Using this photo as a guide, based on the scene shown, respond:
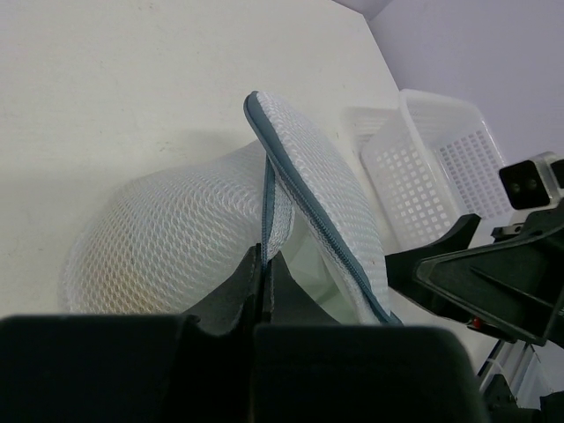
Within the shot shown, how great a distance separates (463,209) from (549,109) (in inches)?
8.59

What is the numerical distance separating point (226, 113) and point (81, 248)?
212 millimetres

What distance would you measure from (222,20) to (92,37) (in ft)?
0.58

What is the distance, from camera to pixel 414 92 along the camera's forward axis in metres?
0.45

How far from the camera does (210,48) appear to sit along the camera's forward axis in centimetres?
39.3

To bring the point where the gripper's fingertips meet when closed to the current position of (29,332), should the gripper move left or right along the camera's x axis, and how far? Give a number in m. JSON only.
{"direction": "left", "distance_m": 0.018}

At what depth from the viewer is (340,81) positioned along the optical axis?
56.2cm

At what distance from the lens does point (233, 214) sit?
0.15 metres

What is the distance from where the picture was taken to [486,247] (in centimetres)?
21.4

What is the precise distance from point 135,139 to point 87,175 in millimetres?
54

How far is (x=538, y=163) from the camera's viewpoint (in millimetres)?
274

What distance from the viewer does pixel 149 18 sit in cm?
35.1

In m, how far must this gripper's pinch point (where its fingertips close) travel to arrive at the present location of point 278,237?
0.02

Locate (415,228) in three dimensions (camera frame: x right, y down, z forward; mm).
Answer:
(178, 20, 453)

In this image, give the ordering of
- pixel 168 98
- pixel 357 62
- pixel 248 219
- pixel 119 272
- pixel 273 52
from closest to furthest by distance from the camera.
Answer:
pixel 248 219 → pixel 119 272 → pixel 168 98 → pixel 273 52 → pixel 357 62

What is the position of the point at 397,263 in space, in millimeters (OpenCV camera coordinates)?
(102, 44, 301)

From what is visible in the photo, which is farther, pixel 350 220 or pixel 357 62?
pixel 357 62

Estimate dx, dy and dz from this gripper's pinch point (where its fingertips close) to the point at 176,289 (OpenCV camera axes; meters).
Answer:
(-0.043, 0.018, 0.012)

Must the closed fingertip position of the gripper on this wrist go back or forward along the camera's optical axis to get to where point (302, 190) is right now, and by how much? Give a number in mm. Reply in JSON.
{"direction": "back", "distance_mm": 18}

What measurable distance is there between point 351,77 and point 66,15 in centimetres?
43.5

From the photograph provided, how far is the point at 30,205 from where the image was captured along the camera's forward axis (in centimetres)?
22.7

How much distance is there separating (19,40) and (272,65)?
281 millimetres

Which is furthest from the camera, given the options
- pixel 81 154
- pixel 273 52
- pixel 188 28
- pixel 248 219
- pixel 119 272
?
pixel 273 52

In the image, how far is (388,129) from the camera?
45.0 centimetres

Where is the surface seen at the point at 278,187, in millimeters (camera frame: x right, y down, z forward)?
(-1, -11, 140)

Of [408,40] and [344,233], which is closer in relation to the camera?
[344,233]

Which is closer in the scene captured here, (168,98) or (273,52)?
(168,98)
